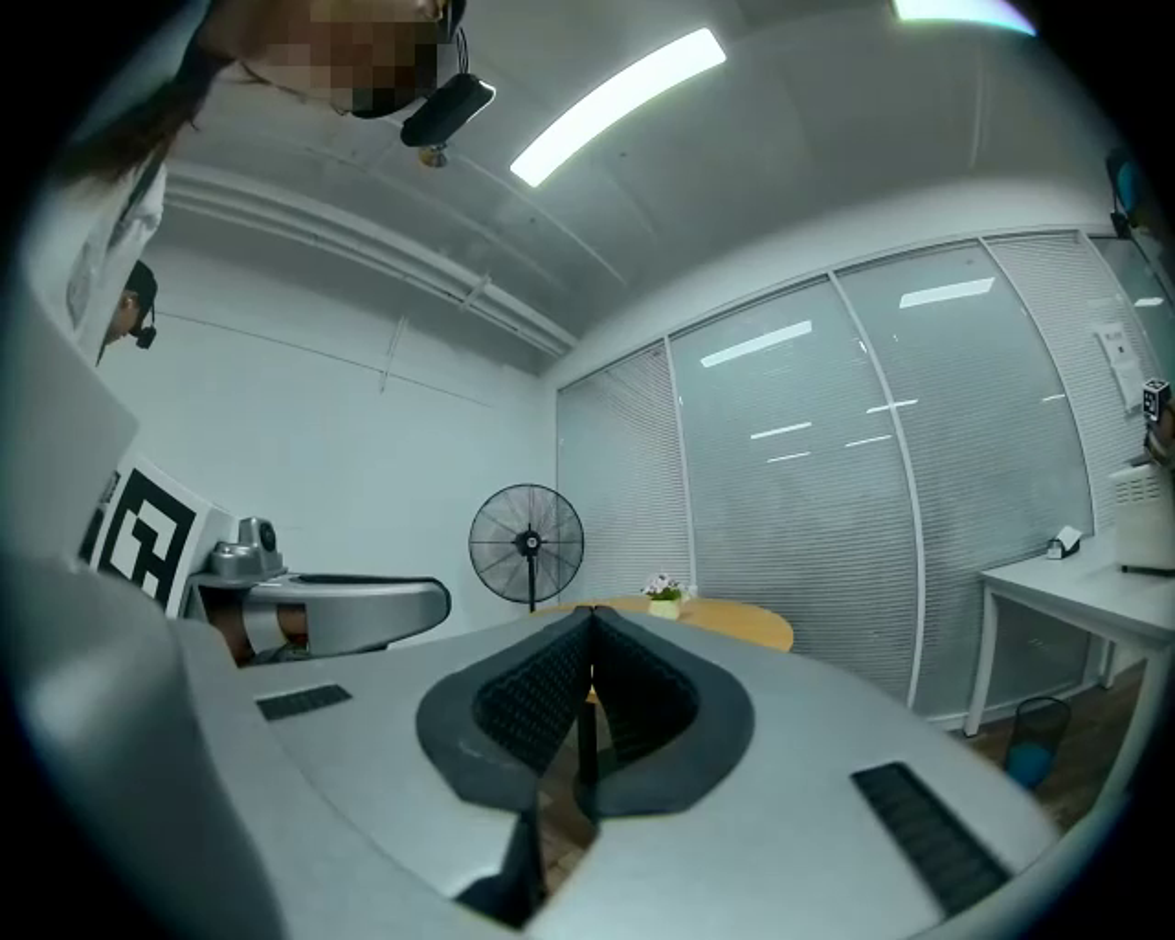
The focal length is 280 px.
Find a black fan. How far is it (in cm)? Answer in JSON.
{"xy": [527, 533], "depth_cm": 178.4}
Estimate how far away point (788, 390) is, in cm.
124.1
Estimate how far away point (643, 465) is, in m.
1.760
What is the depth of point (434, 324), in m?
1.940
